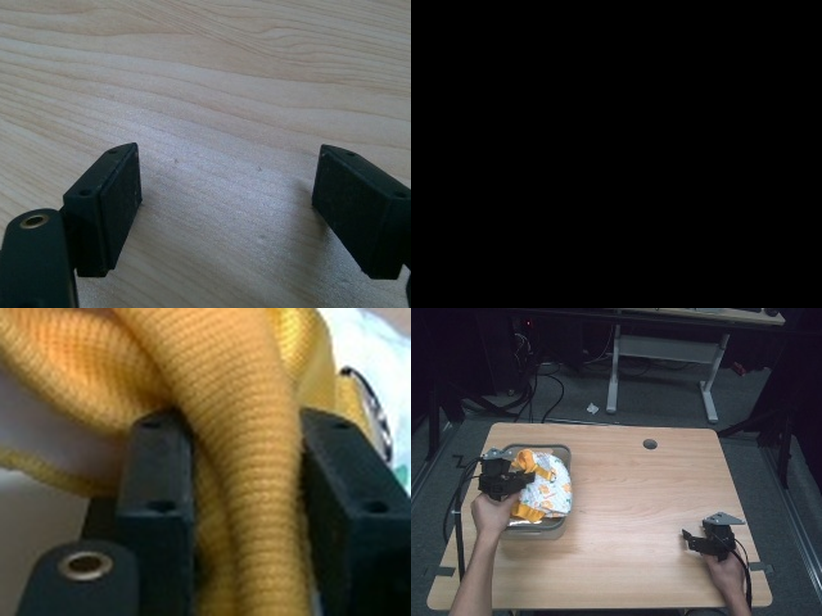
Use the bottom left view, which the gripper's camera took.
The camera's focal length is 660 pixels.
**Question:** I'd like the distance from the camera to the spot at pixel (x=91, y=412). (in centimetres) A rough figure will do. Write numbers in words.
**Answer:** eleven centimetres

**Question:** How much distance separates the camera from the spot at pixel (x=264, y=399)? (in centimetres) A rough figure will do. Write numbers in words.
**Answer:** ten centimetres

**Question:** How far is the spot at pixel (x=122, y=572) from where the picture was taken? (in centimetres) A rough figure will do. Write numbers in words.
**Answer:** seven centimetres

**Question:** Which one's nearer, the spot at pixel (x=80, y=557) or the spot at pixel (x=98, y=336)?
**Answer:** the spot at pixel (x=80, y=557)

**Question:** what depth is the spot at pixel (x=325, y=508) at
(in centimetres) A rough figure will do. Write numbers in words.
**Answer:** nine centimetres

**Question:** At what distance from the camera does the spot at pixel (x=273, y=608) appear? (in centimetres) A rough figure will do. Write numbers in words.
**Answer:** nine centimetres

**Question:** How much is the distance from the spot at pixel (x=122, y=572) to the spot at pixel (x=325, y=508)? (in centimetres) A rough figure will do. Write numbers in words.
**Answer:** three centimetres

